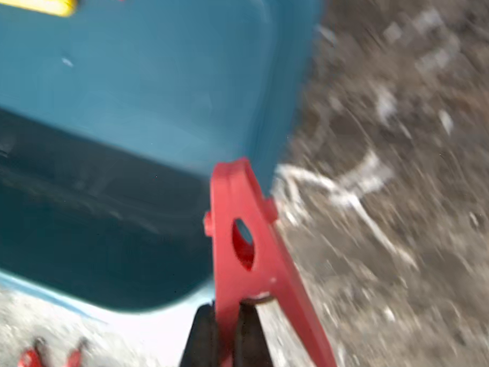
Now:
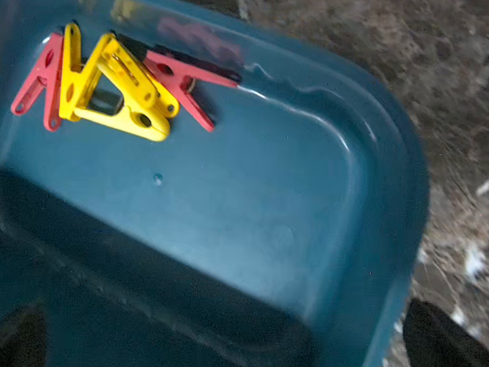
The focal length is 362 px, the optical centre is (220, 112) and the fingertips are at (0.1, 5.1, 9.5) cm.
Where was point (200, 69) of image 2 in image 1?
out of view
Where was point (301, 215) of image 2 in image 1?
[219, 80]
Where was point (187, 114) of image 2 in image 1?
out of view
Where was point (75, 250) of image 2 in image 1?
out of view
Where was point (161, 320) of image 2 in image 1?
[76, 201]
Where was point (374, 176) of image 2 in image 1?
[284, 23]
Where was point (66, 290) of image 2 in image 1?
out of view
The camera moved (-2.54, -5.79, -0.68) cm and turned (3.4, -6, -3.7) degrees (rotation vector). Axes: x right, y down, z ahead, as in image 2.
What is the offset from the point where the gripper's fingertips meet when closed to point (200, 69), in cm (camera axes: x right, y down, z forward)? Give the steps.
In image 1: out of view, so can't triangulate
Estimated depth ≈ 20.6 cm
Right of the camera ≈ -1.1 cm
Down from the camera ≈ -2.3 cm
Offset = (right, down, depth) - fingertips = (-1.1, -2.3, 20.6) - (0.1, 5.1, 9.5) = (-1.2, -7.4, 11.1) cm
Between the fingers? no
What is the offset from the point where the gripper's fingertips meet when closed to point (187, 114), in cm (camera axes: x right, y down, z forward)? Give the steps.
In image 1: out of view, so can't triangulate
Estimated depth ≈ 21.7 cm
Right of the camera = (x - centre x) * depth / focal length = (187 - 220) * 21.7 / 362 = -2.0 cm
Down from the camera = (y - centre y) * depth / focal length = (114 - 112) * 21.7 / 362 = 0.1 cm
Offset = (right, down, depth) - fingertips = (-2.0, 0.1, 21.7) - (0.1, 5.1, 9.5) = (-2.1, -5.0, 12.2) cm
Between the fingers? no
